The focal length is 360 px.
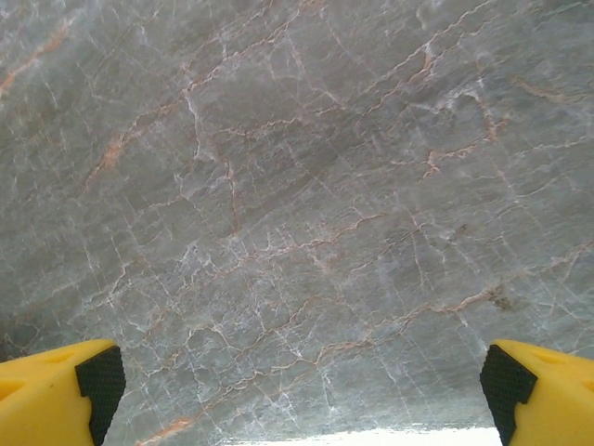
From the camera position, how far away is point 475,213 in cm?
17.3

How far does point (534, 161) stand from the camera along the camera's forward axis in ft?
0.551

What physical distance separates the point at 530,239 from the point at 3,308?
1.050 feet

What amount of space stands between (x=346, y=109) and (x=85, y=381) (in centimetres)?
16.5

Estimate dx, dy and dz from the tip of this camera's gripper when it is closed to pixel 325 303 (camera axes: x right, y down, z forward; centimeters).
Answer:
(1.2, 0.8, 9.4)

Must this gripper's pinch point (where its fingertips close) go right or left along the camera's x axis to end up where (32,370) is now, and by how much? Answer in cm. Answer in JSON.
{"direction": "left", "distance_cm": 5.5}

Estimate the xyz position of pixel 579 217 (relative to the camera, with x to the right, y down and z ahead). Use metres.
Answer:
(0.125, -0.001, 0.161)

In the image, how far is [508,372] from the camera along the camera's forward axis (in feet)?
0.270

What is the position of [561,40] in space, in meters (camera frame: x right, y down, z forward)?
(0.123, -0.085, 0.170)

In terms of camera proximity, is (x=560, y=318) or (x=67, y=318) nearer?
(x=560, y=318)

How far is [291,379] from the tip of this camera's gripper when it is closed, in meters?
0.106

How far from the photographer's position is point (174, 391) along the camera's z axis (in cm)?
20.5

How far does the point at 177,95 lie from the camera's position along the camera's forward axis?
0.222 m

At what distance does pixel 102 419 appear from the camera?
3.35 inches

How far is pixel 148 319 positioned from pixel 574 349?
217 millimetres

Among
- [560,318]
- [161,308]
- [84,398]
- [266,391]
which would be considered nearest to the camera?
[84,398]

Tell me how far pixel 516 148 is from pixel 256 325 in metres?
0.157

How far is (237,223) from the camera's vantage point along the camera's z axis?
0.204 m

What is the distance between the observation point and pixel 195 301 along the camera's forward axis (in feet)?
0.677

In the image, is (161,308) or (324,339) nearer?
(324,339)

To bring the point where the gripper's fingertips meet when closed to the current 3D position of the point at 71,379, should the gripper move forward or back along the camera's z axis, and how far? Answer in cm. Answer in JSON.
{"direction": "back", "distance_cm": 1.9}

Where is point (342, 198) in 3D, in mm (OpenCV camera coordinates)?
(22, -11, 190)

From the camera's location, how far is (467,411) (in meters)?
0.166

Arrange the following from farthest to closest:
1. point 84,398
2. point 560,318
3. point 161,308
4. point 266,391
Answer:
point 161,308 → point 266,391 → point 560,318 → point 84,398

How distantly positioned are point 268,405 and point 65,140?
213 mm

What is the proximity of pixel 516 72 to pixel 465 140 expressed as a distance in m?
0.040

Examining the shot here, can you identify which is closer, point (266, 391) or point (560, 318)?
point (560, 318)
